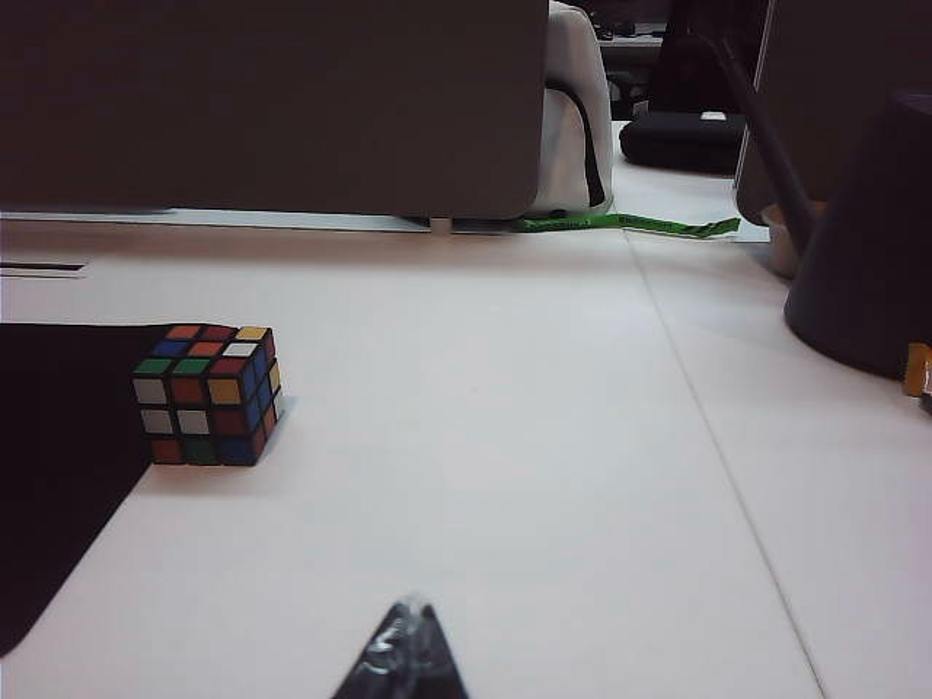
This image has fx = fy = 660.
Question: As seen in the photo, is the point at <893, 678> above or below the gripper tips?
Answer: below

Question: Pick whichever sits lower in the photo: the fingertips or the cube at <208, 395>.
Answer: the fingertips

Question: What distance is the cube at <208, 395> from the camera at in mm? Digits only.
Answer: 346

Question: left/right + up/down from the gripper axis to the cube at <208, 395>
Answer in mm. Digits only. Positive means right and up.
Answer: -134, -120

